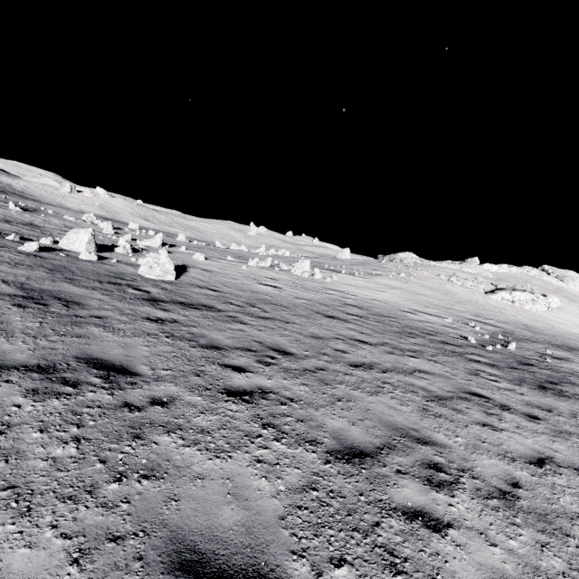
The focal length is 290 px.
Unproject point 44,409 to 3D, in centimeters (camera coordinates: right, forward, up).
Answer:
(-319, 377, -156)

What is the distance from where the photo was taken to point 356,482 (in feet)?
12.7

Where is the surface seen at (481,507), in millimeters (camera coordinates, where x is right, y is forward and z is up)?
(2656, 4000, -3006)

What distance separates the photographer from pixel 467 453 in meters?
5.24

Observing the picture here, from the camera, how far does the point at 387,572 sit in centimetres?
280

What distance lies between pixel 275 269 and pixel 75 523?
24.7 metres

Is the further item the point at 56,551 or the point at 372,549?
the point at 372,549

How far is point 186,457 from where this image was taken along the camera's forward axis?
3.58 meters

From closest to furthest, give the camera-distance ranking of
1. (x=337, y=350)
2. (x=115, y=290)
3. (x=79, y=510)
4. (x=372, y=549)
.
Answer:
(x=79, y=510), (x=372, y=549), (x=337, y=350), (x=115, y=290)

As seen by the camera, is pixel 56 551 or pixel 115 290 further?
pixel 115 290

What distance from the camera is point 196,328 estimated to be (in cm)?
822

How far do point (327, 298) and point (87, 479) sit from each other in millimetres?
16327

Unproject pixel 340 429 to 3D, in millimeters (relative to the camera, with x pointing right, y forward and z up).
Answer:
(884, 5008, -2418)

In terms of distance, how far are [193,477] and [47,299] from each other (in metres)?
7.05

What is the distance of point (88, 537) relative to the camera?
245 centimetres

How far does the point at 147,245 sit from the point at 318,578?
27046 millimetres

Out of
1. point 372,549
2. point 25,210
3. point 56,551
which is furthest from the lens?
point 25,210

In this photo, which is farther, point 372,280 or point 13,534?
point 372,280

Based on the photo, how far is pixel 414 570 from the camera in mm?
2885

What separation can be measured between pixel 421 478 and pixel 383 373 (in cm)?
407

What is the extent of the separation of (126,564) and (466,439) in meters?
5.95

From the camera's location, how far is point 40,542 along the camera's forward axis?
2.33m

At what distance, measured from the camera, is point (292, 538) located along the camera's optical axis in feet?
9.50
